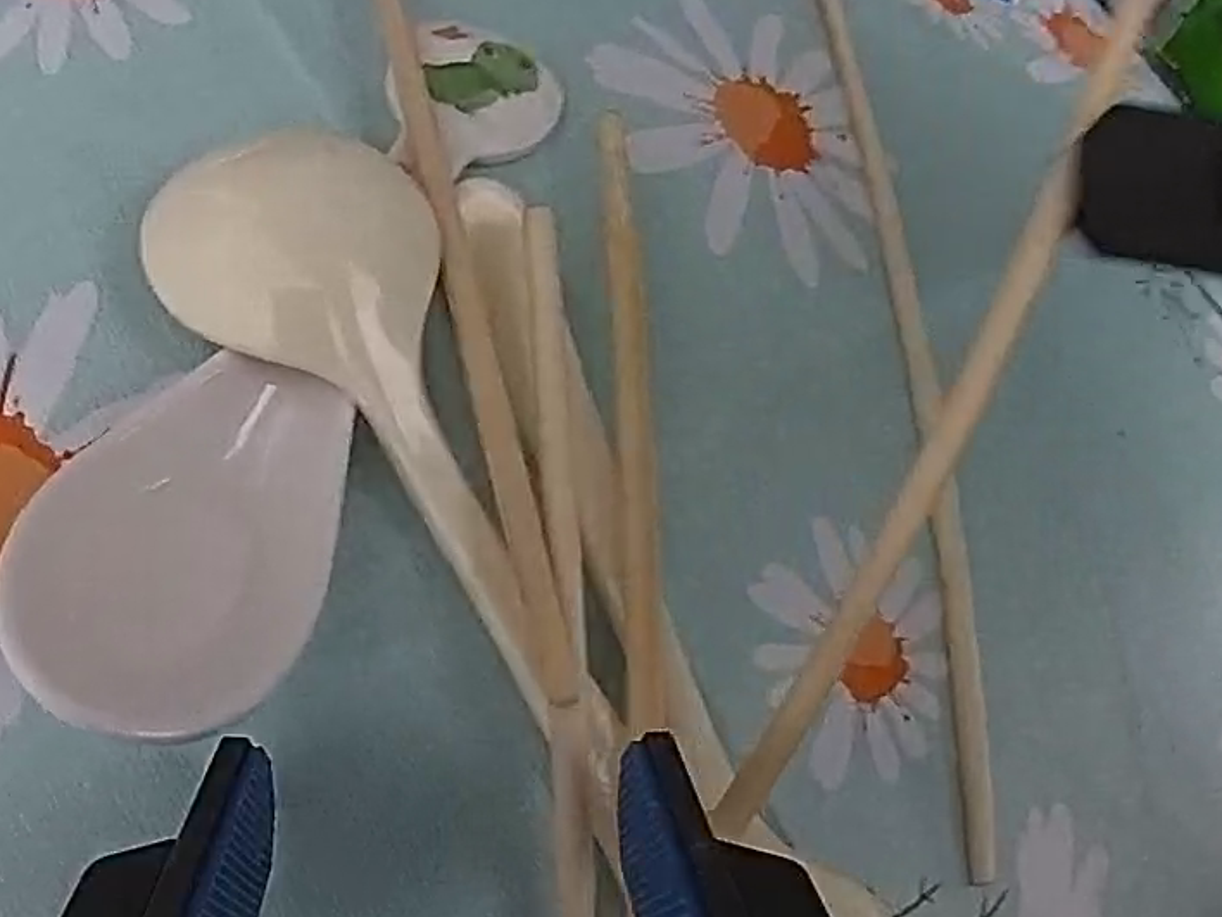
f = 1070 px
closest to lens, the white spoon near (x=159, y=588) or the pale wooden chopstick near (x=793, y=729): The white spoon.
required jaw opening for the white spoon near (x=159, y=588): 3.7cm.
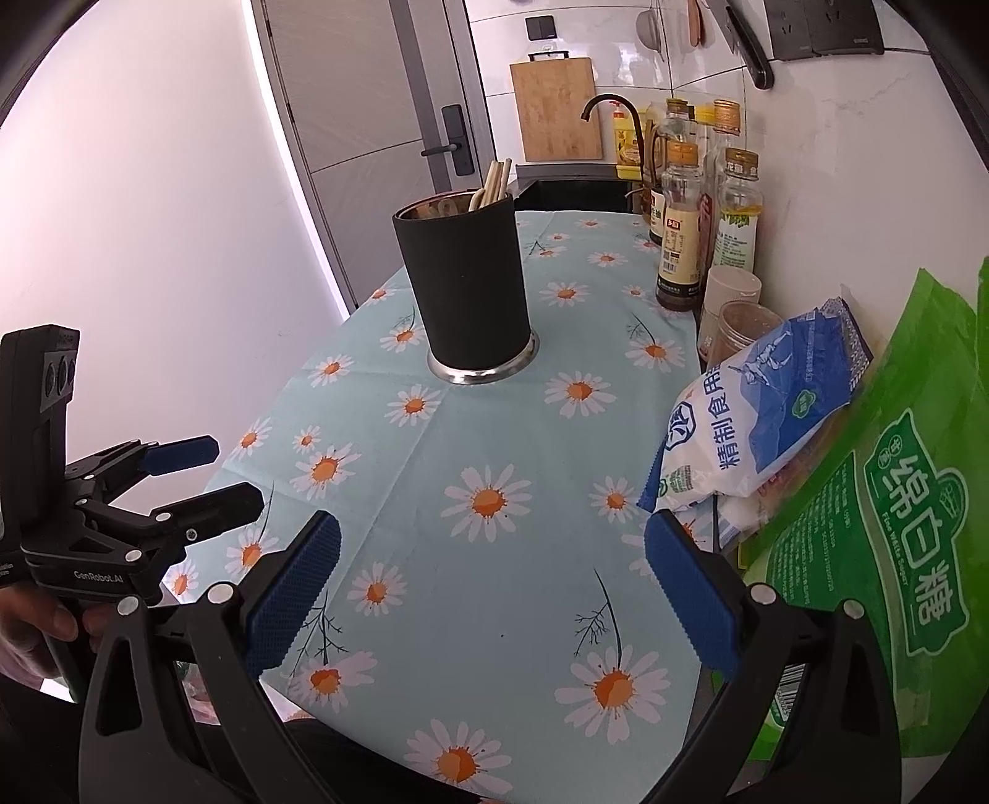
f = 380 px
closest to lens, the daisy-print cloth or the black cylindrical utensil holder: The daisy-print cloth.
required jaw opening for the black cylindrical utensil holder: 9.8cm.
